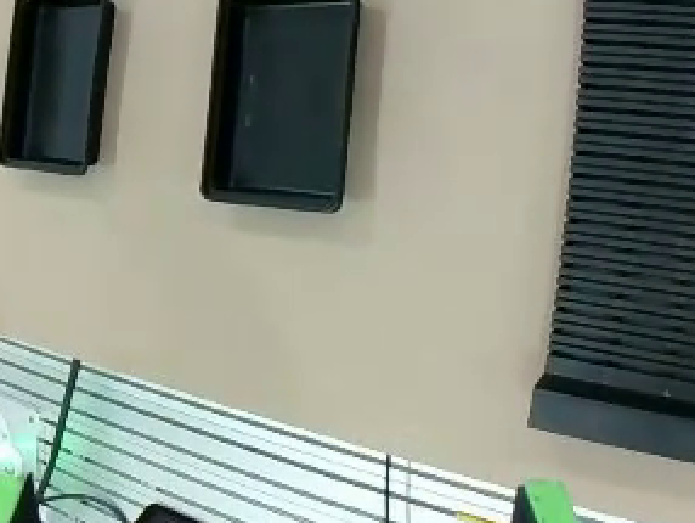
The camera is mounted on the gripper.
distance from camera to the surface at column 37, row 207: 35.2 inches.
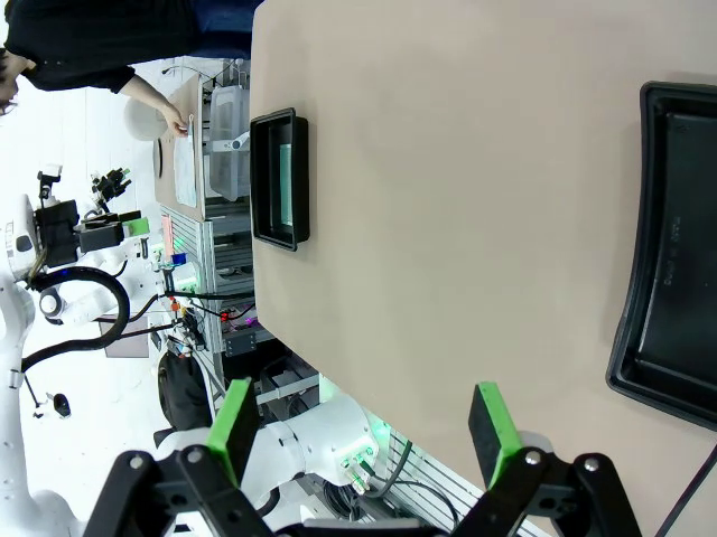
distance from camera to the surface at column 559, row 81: 9.3 inches.
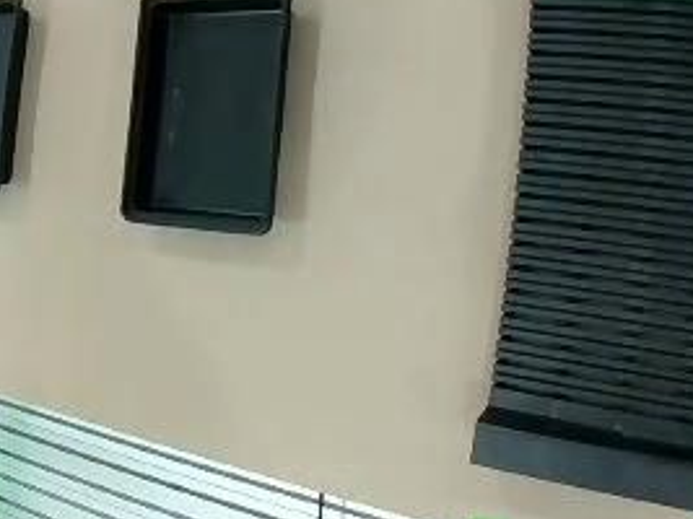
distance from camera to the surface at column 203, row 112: 29.2 inches.
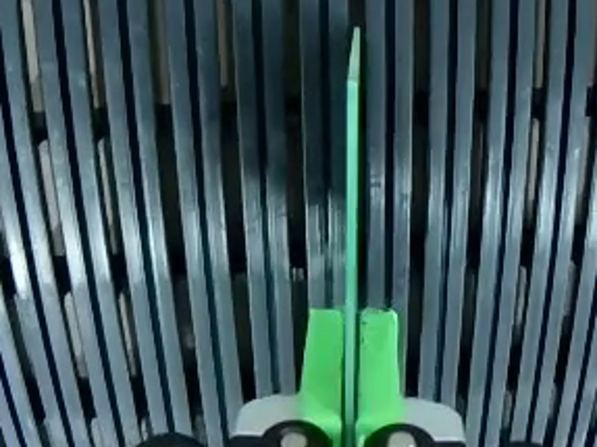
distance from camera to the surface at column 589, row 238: 7.9 inches.
